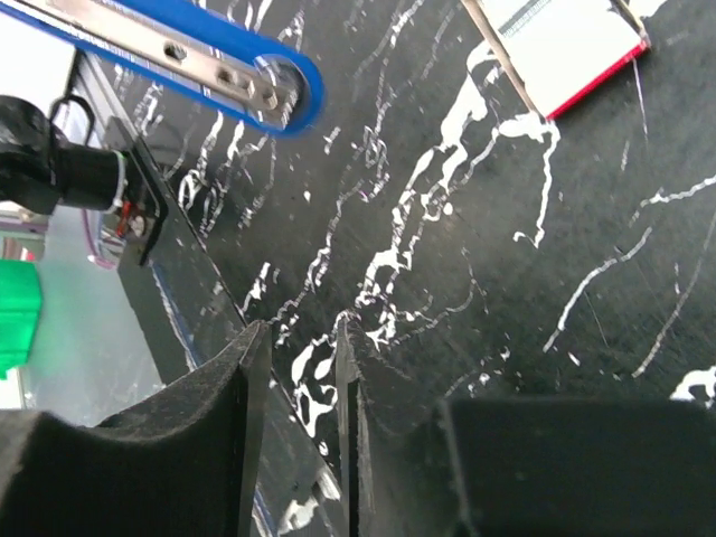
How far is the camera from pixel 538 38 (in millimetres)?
181

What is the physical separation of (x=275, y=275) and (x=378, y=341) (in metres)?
0.092

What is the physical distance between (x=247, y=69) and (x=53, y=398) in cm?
65.8

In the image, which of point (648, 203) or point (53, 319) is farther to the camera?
point (53, 319)

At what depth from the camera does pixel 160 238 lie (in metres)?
0.428

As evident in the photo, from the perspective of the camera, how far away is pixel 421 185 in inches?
8.92

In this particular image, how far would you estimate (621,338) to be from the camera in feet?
0.541

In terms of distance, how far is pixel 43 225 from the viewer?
73.5cm

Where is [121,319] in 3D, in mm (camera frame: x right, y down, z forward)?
(-243, 52, 481)

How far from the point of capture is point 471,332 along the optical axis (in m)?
0.203

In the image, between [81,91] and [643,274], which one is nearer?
[643,274]

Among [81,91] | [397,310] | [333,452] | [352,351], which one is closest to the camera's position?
[352,351]

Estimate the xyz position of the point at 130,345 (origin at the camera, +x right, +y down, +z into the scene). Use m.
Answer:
(-0.222, 0.075, 0.457)

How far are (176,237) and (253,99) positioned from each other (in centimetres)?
25.5

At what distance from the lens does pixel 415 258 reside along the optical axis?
226 millimetres

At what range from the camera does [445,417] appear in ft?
0.117

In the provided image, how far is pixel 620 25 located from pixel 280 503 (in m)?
0.281

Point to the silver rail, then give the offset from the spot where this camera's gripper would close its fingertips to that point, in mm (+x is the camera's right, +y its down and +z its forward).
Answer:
(187, 50), offset (-45, -100, 27)
